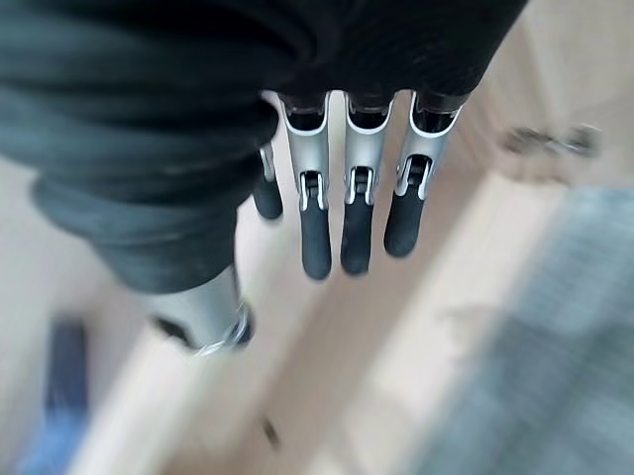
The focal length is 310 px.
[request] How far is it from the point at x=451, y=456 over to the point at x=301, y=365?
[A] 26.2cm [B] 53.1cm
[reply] [A] 26.2cm
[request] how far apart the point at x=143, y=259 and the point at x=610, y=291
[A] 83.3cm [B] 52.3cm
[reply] [B] 52.3cm
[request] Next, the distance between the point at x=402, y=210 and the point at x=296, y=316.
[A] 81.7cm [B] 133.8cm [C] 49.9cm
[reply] [C] 49.9cm
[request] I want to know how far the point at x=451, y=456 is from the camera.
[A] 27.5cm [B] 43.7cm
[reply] [B] 43.7cm
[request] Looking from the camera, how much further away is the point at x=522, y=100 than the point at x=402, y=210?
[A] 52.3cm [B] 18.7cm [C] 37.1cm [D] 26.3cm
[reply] [B] 18.7cm
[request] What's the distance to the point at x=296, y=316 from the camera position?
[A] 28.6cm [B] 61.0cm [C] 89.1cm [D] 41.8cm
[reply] [B] 61.0cm
